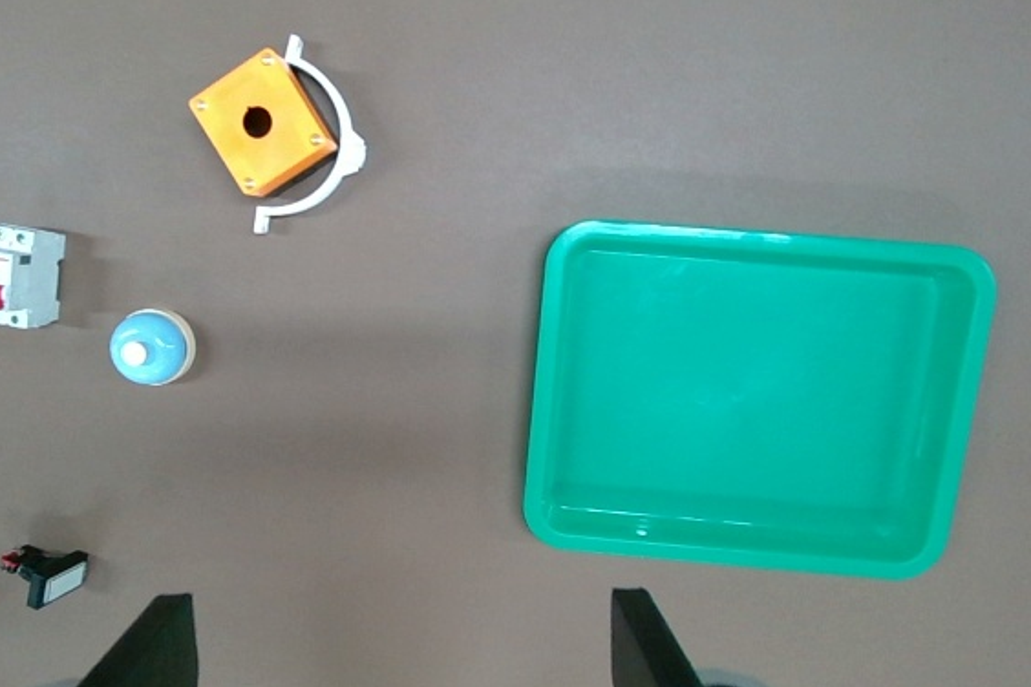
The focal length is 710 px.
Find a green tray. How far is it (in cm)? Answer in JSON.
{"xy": [757, 397], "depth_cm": 56.3}
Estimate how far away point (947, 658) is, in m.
0.59
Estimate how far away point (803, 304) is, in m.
0.55
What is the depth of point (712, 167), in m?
0.54
